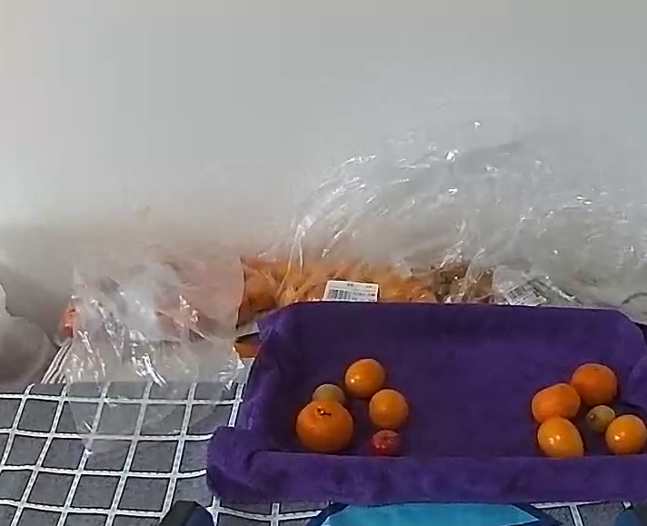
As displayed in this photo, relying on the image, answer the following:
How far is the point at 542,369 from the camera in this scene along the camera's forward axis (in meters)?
0.474

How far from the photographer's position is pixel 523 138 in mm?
603

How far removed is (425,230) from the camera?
0.609m

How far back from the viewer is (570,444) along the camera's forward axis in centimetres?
36.1

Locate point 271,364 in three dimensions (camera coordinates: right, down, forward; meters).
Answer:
(-0.044, 0.083, 0.454)

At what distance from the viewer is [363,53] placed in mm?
577

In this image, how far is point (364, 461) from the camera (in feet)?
1.159

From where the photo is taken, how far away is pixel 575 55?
0.561 meters

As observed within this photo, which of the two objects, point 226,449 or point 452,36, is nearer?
point 226,449

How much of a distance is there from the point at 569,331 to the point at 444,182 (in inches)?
8.20

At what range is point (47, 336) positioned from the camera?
26.77 inches

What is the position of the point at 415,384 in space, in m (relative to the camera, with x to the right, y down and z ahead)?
(0.079, 0.105, 0.470)

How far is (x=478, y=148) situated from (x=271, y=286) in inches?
10.86

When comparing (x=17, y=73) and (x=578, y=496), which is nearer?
(x=578, y=496)

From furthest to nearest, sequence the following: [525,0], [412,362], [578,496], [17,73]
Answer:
[17,73], [525,0], [412,362], [578,496]

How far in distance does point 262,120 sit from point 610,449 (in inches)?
18.95

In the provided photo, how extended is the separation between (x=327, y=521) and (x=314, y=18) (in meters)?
0.487

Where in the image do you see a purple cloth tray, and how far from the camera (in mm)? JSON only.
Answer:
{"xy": [471, 481], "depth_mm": 346}
